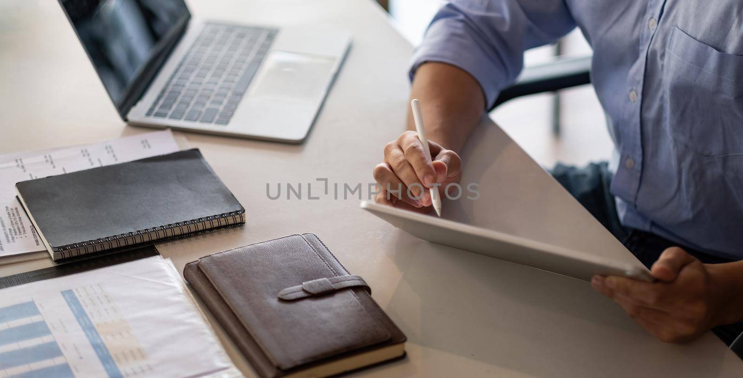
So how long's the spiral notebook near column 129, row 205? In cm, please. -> 20.2 cm
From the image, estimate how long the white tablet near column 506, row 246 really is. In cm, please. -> 26.1 cm
